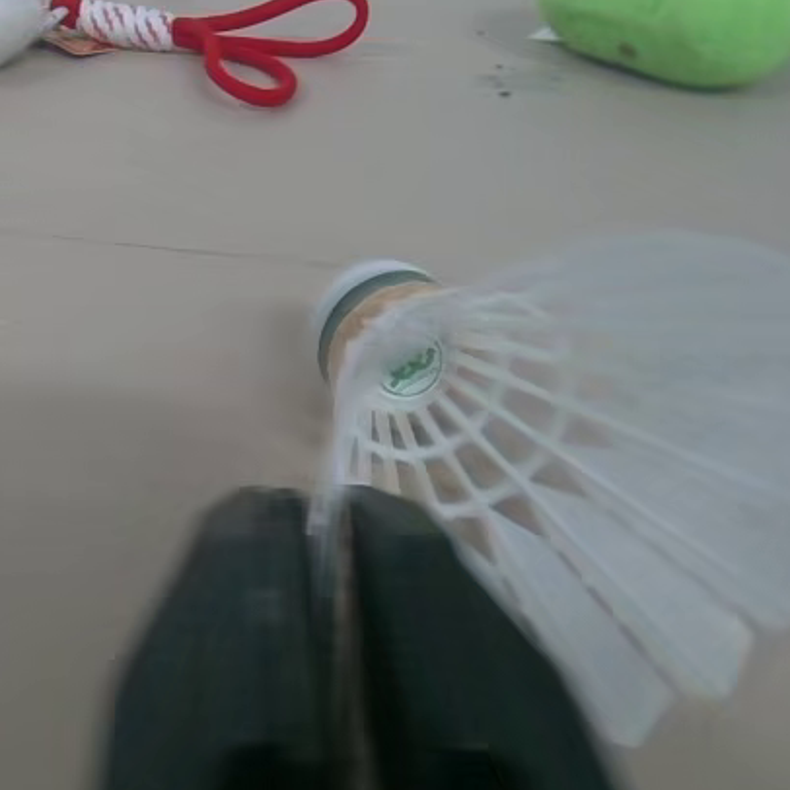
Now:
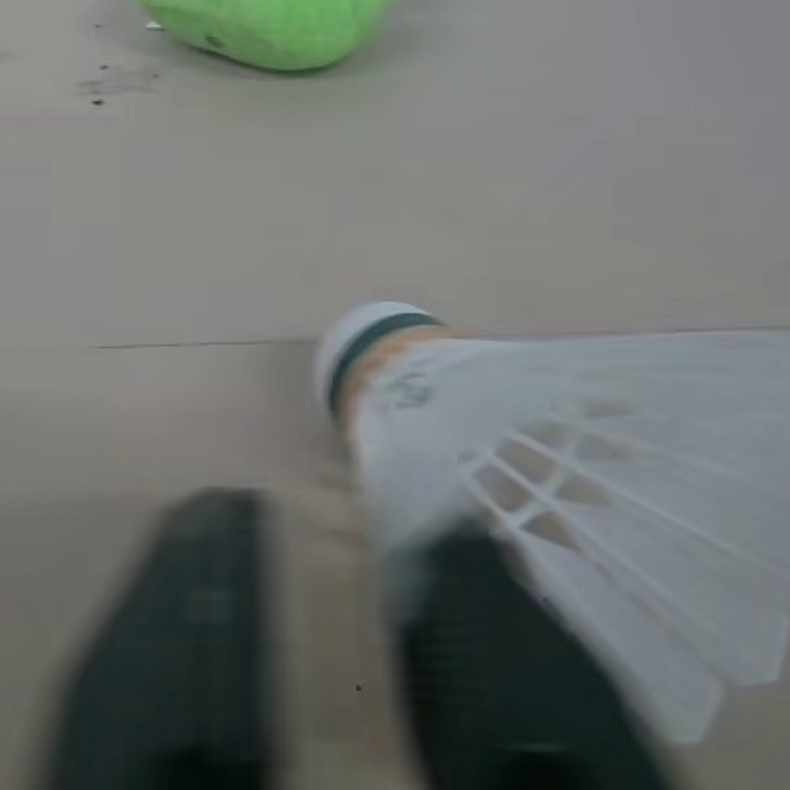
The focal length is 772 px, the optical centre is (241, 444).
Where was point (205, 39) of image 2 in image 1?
[616, 49]
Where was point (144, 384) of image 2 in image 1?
[643, 339]
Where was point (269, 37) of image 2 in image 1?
[700, 49]
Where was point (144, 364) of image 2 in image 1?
[637, 322]
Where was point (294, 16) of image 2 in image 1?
[734, 29]
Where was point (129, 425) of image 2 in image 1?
[640, 371]
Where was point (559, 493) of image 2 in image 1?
moved
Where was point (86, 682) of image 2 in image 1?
on the gripper
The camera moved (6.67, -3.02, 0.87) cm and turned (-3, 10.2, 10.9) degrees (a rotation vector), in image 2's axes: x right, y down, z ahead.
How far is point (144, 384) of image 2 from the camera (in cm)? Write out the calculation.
In image 1: (643, 339)
Lens distortion: small
Corrected for the turn = (643, 339) rotated by (3, -10.2, -10.9) degrees = (457, 249)
Disparity in x = 457 - 144 = 313 px
Pixels from centre = 457 - 241 = 216 px
Depth = (focal length * move right - pixels from centre * move ahead) / disparity = (772 * 6.67 - 216 * 0.87) / 313 = (5149.24 - 187.92) / 313 = 4961.32 / 313 = 15.9 cm
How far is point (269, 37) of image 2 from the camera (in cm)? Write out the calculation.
In image 1: (700, 49)
Lens distortion: small
Corrected for the turn = (700, 49) rotated by (3, -10.2, -10.9) degrees = (462, -35)
Disparity in x = 462 - 269 = 193 px
Pixels from centre = 462 - 241 = 221 px
Depth = (focal length * move right - pixels from centre * move ahead) / disparity = (772 * 6.67 - 221 * 0.87) / 193 = (5149.24 - 192.27) / 193 = 4956.97 / 193 = 25.7 cm
